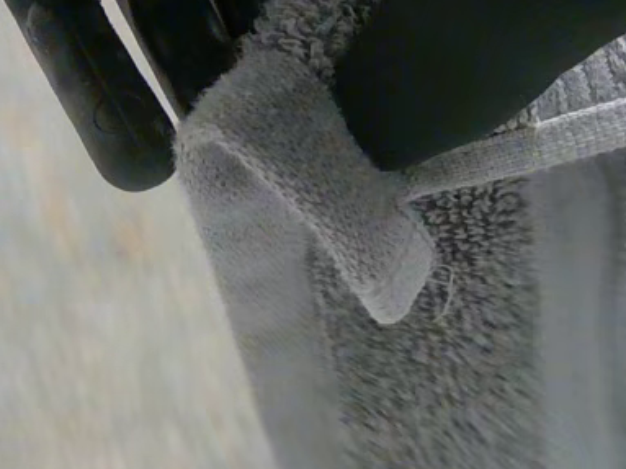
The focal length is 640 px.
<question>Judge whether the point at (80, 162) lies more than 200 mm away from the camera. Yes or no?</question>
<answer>yes</answer>
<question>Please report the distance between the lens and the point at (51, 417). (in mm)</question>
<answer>549 mm</answer>
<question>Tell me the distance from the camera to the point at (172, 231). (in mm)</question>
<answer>581 mm</answer>
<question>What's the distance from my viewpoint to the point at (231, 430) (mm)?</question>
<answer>584 mm</answer>
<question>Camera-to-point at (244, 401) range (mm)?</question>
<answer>589 mm</answer>
